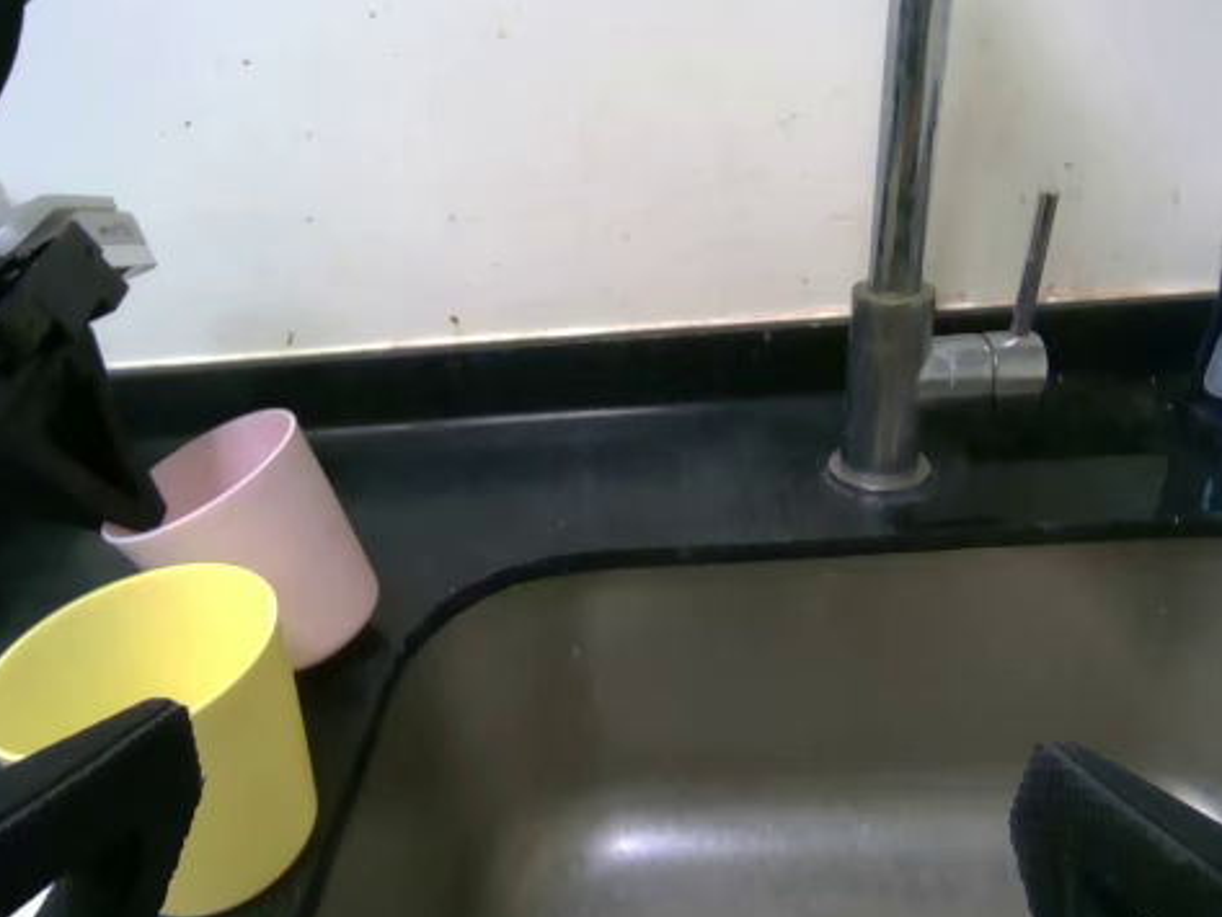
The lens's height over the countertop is 241 millimeters.
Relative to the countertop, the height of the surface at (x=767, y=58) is 183 millimeters.
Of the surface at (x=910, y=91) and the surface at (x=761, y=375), the surface at (x=761, y=375) is lower.
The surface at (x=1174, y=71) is 162 millimeters above the countertop.
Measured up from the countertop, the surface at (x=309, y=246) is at 107 millimeters.
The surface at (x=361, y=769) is 0 millimeters above the countertop.
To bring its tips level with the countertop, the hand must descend 160 millimeters.
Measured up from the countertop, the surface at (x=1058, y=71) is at 166 millimeters.
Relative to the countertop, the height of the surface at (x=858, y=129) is 146 millimeters.
